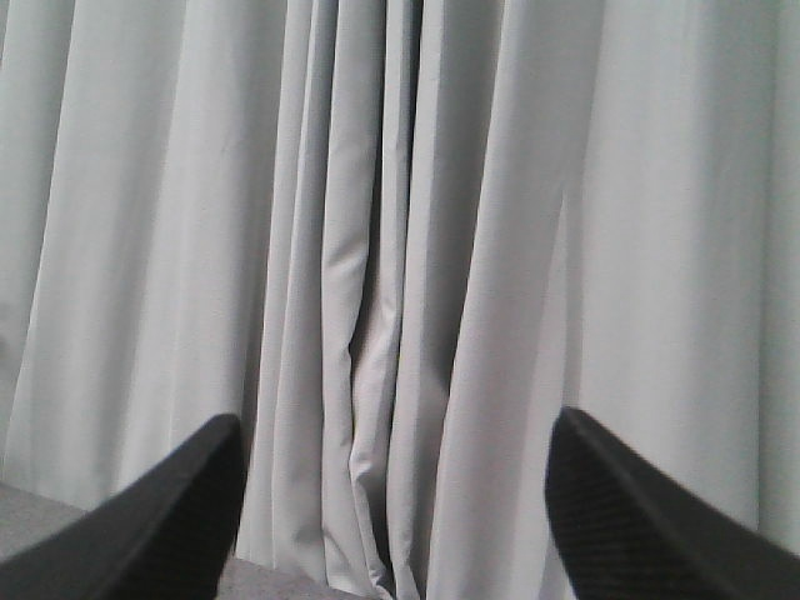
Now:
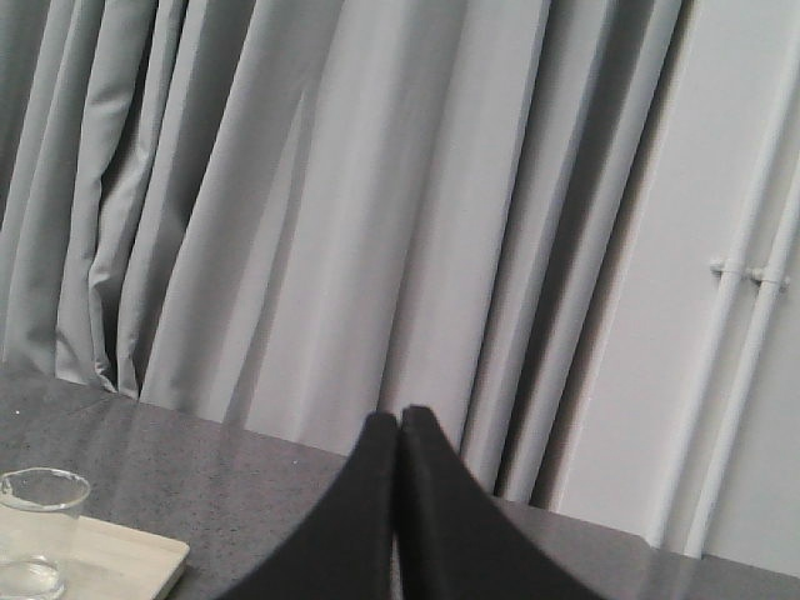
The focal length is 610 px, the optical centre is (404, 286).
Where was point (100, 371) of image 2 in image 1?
[376, 581]
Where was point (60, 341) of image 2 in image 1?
[328, 542]
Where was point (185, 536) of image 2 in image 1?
out of view
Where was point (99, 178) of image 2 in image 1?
[346, 348]
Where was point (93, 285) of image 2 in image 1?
[355, 478]
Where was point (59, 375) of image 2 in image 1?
[331, 583]
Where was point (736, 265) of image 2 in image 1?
out of view
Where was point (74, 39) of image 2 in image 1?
[302, 200]
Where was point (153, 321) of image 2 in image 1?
[426, 514]
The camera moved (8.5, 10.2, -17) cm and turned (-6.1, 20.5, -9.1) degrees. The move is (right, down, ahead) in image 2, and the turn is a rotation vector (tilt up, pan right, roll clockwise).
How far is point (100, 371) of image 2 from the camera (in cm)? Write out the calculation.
Match in image 1: (376, 581)
Lens distortion: small
Without the rotation = (376, 581) rotated by (6.1, -20.5, 9.1) degrees = (105, 502)
Shift in y = 502 - 371 = 131 px
Pixels from centre = 502 - 286 = 216 px
Depth = (focal length * move down - pixels from centre * move ahead) / shift = (610 * 10.2 - 216 * (-17)) / 131 = (6222 - (-3672)) / 131 = 9894 / 131 = 75.5 cm
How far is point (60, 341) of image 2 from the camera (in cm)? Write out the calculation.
Match in image 1: (328, 542)
Lens distortion: small
Without the rotation = (328, 542) rotated by (6.1, -20.5, 9.1) degrees = (54, 461)
Shift in y = 461 - 341 = 120 px
Pixels from centre = 461 - 286 = 175 px
Depth = (focal length * move down - pixels from centre * move ahead) / shift = (610 * 10.2 - 175 * (-17)) / 120 = (6222 - (-2975)) / 120 = 9197 / 120 = 76.6 cm
